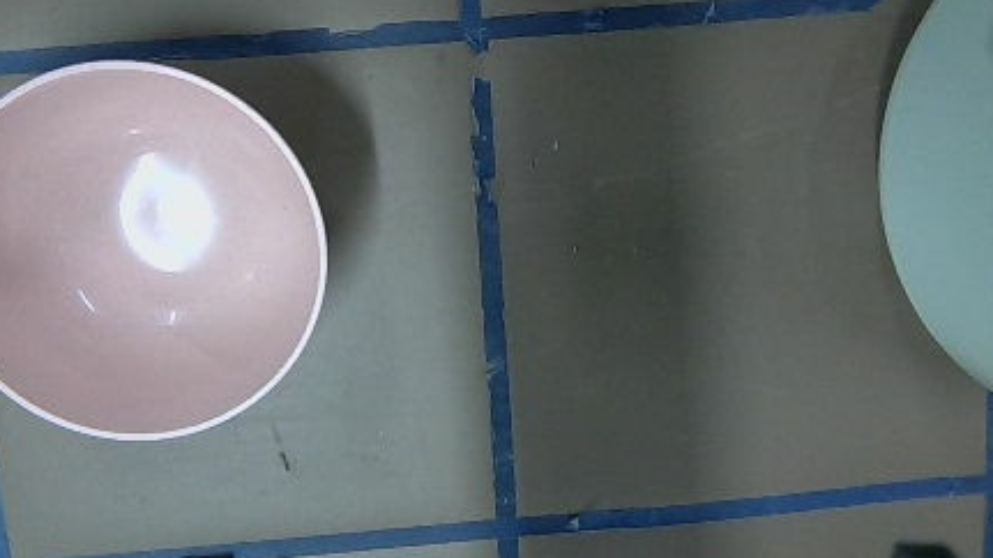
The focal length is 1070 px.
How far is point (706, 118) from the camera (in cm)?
47.5
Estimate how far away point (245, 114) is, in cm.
39.2
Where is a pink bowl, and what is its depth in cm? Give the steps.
Pixel: (127, 227)
Opposite edges: (127, 63), (127, 436)
Span in pixels = 436 - 63 = 373 px
True span: about 14.6 cm
Distance = focal length * true span / span in pixels = 1070 * 14.6 / 373 = 41.9 cm
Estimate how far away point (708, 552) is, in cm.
51.5
